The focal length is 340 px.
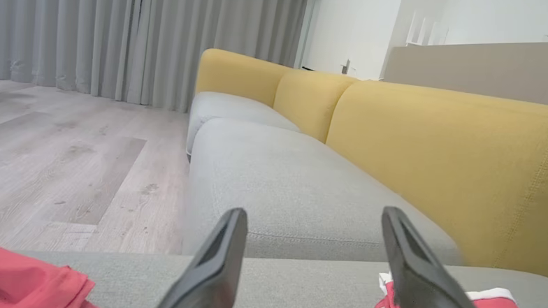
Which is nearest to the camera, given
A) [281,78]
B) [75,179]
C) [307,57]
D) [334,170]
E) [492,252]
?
[492,252]

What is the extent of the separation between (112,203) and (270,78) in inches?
68.70

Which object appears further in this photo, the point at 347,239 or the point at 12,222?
the point at 12,222

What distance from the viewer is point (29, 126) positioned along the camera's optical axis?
201.9cm

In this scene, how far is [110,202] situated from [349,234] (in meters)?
1.000

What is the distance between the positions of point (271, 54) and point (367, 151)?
2.534m

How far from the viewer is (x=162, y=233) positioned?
115.1cm

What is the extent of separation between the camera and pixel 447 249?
2.256 feet

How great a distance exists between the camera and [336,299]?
33.9 centimetres

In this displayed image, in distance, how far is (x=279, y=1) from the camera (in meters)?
3.493

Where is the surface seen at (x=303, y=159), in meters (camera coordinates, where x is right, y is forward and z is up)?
(0.089, 1.014, -0.018)

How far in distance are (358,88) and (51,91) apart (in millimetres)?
2721

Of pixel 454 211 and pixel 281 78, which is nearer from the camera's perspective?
pixel 454 211

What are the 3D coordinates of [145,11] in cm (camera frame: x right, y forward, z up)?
(-113.2, 329.3, 125.6)

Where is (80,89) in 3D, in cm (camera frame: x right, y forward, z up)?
(-173.3, 333.1, 57.6)

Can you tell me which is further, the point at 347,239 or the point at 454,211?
the point at 454,211

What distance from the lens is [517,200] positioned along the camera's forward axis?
0.659m

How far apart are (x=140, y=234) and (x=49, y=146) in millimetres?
953

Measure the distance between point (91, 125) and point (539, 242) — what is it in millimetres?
2423

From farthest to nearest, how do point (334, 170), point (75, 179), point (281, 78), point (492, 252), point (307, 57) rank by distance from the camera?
1. point (307, 57)
2. point (281, 78)
3. point (75, 179)
4. point (334, 170)
5. point (492, 252)

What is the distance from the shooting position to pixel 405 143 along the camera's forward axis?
105.9 centimetres

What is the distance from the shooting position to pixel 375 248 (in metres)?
0.621

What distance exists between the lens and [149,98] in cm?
346.4
